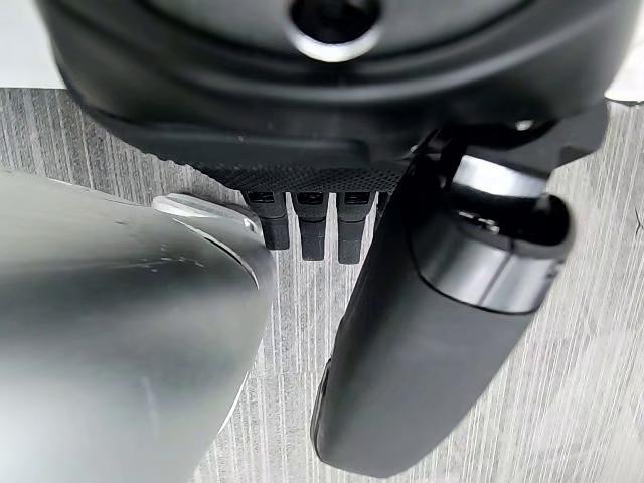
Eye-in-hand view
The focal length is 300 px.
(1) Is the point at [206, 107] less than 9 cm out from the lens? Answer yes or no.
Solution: Yes.
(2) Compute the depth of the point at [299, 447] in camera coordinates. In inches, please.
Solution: 30.3 in.
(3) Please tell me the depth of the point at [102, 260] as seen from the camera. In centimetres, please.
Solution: 8.1 cm.
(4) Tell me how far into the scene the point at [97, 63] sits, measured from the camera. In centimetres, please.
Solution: 4.7 cm.
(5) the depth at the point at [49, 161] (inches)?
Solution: 22.0 in.
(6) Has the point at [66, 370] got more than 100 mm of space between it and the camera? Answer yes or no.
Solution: No.
